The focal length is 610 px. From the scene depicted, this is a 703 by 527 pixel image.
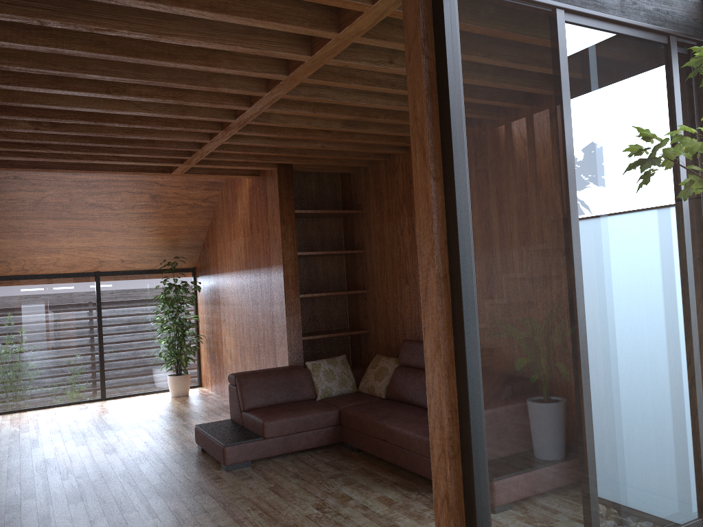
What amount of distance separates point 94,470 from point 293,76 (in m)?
3.20

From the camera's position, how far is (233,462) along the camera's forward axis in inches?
165

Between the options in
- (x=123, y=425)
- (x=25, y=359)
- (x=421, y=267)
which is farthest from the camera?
(x=25, y=359)

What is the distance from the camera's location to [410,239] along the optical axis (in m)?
5.10

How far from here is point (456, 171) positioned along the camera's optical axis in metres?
2.03

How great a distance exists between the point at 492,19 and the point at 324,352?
14.6ft

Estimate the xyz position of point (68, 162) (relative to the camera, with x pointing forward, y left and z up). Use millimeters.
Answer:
(4946, 2382, 851)

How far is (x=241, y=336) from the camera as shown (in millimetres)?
6425

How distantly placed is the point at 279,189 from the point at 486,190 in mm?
3643

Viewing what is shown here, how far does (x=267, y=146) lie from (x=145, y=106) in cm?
135

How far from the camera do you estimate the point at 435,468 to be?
2.09 m

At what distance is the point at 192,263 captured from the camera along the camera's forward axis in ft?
25.8

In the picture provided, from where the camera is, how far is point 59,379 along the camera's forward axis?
281 inches

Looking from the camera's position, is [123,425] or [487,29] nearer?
[487,29]

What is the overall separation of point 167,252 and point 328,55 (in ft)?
17.2

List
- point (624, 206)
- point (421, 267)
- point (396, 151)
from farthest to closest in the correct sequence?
point (396, 151) → point (421, 267) → point (624, 206)

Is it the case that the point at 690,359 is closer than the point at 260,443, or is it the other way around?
the point at 690,359

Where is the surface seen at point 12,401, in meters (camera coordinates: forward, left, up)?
(6.89, 3.95, -1.53)

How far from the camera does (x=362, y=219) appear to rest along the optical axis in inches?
227

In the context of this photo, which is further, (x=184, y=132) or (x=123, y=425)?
(x=123, y=425)

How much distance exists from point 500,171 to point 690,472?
3.15ft

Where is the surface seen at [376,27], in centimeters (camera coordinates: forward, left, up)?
(265, -7, 105)

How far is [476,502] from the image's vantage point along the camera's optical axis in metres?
2.00
